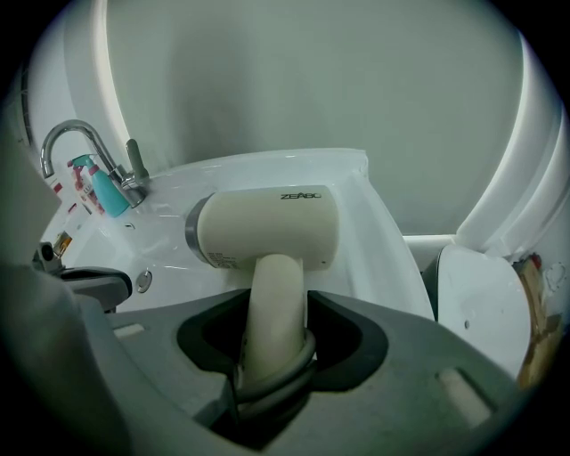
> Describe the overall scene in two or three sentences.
A gripper holds a cream hair dryer by its handle over a white washbasin. A curved chrome tap and some bottles stand on the left, and a pale wall or mirror rises behind the basin. A white lidded object sits lower down on the right.
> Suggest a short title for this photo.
Gripper Holding a Hair Dryer Over a Sink
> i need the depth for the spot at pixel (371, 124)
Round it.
24 centimetres.
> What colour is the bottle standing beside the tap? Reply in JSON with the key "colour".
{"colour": "teal"}
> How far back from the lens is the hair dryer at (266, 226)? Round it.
That's 9 centimetres.
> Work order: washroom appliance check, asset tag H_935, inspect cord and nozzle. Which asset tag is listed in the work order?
The asset tag listed is H_935.
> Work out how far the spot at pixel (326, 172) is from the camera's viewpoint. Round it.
Looks like 20 centimetres.
